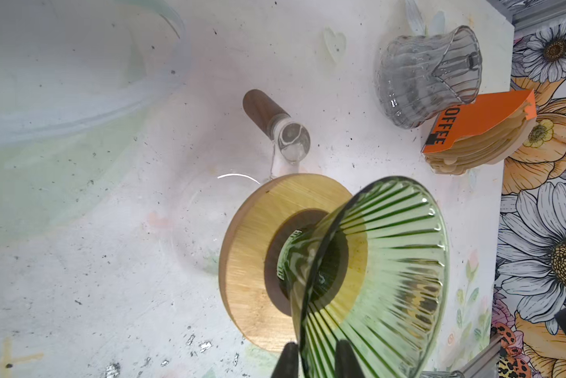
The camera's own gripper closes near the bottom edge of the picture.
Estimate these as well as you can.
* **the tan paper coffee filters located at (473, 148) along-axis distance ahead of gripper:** 32.6cm
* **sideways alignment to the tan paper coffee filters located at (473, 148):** 23.7cm right
